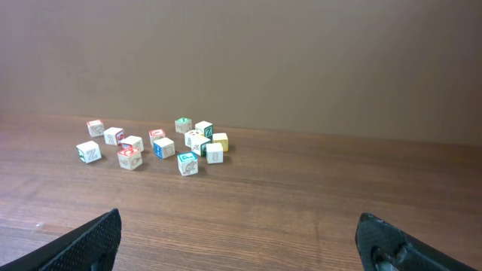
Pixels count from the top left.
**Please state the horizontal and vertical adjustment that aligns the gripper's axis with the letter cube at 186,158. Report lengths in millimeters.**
Left by 95 mm and down by 147 mm

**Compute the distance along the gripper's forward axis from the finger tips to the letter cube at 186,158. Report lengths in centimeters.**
About 30.5 cm

